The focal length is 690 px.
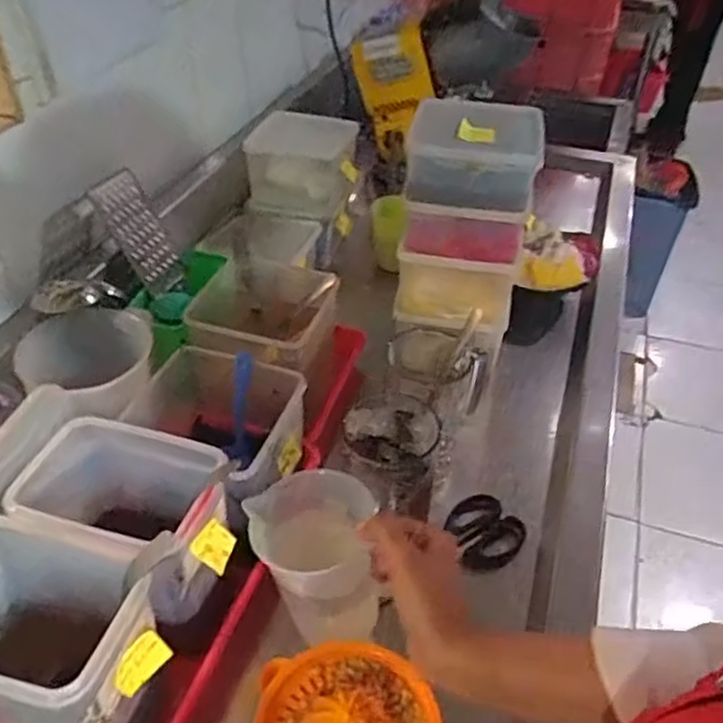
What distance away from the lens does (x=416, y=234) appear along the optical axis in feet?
2.492

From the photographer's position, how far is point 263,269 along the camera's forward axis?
793mm

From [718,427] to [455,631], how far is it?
204.1cm

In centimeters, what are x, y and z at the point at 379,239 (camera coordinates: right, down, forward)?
(2.8, -18.4, 103.6)

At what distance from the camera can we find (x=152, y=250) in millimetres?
820

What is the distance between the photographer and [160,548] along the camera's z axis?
448 millimetres

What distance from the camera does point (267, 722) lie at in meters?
0.518

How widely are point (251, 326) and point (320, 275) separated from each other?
10.0 centimetres

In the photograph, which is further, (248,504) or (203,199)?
(203,199)

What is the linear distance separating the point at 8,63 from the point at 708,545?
176.3 centimetres

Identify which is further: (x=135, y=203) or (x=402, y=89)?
(x=402, y=89)

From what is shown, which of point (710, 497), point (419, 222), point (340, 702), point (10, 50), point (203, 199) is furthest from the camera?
point (710, 497)

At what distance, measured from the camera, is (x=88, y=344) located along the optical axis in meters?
0.665

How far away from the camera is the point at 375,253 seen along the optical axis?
3.459 feet

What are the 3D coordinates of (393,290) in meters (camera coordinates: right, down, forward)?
(0.051, -0.114, 1.105)

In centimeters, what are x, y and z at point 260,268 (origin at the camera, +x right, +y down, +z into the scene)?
(-11.6, -10.7, 79.5)

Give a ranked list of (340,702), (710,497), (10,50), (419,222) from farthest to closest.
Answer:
(710,497)
(419,222)
(10,50)
(340,702)

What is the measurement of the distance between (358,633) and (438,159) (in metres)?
0.458

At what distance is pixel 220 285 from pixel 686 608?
1.382 metres

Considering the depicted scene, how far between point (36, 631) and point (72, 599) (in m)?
0.088

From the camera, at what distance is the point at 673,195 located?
7.530ft

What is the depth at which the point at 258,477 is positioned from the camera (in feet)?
1.883

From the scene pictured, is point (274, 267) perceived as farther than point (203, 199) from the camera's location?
No
